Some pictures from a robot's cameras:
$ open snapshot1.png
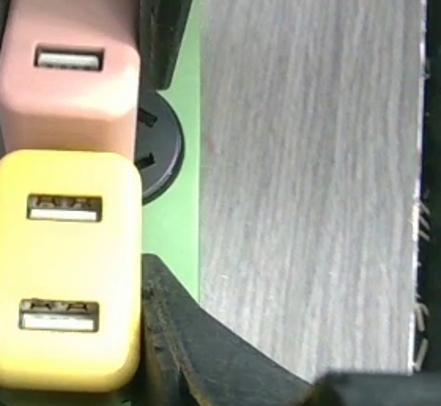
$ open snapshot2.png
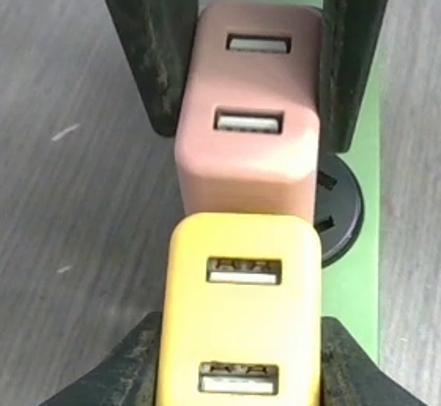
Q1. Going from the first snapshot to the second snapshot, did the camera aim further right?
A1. no

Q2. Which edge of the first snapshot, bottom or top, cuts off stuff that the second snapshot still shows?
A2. top

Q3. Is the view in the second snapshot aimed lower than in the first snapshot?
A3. no

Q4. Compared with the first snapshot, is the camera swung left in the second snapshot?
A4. yes

